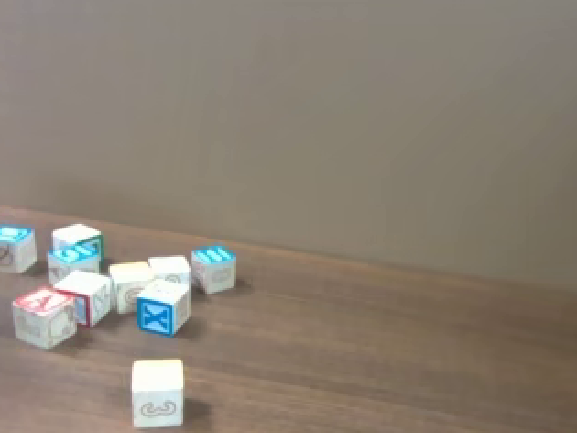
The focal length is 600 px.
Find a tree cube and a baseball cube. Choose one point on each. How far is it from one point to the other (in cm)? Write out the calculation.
Tree cube: pixel (44, 309), depth ~ 42.0 cm
Baseball cube: pixel (85, 287), depth ~ 45.1 cm
Difference in the image plane ~ 2.1 cm
Depth difference = 45.1 - 42.0 = 3.1 cm
Distance = sqrt(difference in the image plane**2 + depth difference**2) = sqrt(2.1**2 + 3.1**2) = 3.7 cm
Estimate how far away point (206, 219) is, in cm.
63.9
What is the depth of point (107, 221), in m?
0.64
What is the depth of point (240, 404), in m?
0.40
